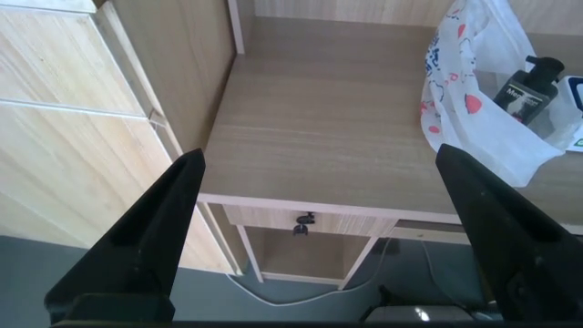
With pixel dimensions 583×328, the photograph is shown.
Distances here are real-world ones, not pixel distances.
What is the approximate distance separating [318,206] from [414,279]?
0.780m

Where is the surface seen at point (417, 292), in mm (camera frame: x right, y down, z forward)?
(423, 399, 1000)

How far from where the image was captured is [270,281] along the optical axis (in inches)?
40.18

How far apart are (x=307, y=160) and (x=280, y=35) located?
12.92 inches

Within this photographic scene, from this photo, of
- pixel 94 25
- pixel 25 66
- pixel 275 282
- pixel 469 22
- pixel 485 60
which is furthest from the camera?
pixel 275 282

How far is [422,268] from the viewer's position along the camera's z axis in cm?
104.4

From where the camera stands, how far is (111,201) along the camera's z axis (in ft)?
1.953

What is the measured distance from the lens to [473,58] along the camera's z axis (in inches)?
16.44

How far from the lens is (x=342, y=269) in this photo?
0.939m

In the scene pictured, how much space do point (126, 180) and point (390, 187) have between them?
42.3 centimetres

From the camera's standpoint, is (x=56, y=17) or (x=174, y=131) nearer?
(x=56, y=17)

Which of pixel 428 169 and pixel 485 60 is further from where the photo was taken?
pixel 485 60

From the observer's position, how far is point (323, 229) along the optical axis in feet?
1.743

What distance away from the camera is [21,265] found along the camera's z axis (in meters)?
1.055

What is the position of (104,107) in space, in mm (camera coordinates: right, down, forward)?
(-217, -74, 357)

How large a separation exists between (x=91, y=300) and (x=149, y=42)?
330 mm

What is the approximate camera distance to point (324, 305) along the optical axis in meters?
0.977

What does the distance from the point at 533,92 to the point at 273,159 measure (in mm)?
372

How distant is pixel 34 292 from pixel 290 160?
3.556 ft

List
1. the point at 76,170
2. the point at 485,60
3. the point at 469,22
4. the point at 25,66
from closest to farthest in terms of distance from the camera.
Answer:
the point at 25,66
the point at 469,22
the point at 76,170
the point at 485,60

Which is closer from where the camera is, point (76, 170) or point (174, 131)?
point (174, 131)

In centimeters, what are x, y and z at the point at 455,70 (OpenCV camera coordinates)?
(23.8, -14.4, 43.5)

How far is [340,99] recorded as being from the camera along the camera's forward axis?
0.531m
